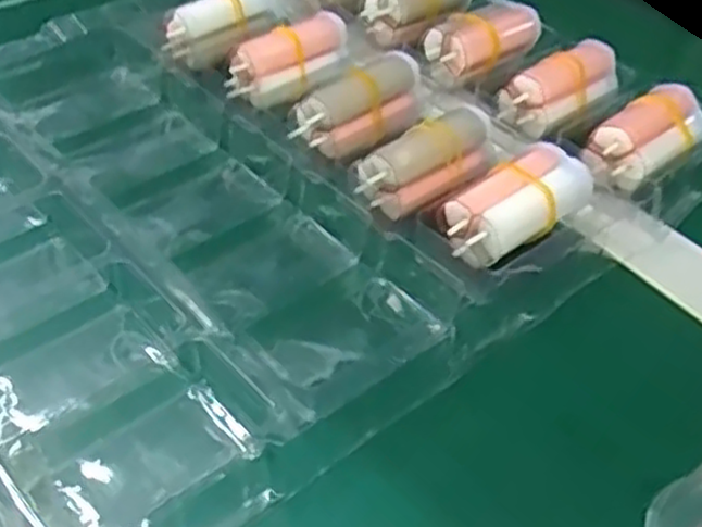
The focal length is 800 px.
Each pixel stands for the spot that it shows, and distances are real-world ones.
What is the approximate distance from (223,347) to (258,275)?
0.06 m

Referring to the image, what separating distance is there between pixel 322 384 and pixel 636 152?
0.630 ft

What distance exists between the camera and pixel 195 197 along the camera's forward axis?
0.38m

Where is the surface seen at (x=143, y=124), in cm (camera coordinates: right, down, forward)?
(-10.7, -7.2, 41.3)

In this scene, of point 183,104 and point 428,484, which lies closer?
point 428,484

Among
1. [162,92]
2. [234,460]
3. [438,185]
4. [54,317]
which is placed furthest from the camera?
[162,92]

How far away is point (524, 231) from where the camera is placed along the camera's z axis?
1.149ft

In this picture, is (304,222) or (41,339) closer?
(41,339)

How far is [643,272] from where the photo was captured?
1.245 ft

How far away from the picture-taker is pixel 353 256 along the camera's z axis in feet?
1.17

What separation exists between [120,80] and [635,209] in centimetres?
26.9

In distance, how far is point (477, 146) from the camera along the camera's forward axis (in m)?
0.39

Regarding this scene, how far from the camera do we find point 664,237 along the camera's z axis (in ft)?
1.30

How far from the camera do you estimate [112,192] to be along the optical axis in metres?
0.36

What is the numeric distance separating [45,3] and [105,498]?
1.112ft

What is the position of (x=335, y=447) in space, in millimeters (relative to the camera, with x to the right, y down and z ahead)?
(-6, 66, 288)

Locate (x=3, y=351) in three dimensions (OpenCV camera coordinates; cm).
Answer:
(-13.3, 3.3, 29.4)

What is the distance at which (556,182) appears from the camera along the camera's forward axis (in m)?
0.36

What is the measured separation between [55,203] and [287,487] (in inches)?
6.32

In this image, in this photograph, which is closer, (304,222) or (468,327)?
(468,327)

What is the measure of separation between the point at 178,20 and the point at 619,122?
0.749 ft

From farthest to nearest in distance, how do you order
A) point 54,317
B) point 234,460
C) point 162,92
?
point 162,92 → point 54,317 → point 234,460

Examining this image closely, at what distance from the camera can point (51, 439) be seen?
0.896ft
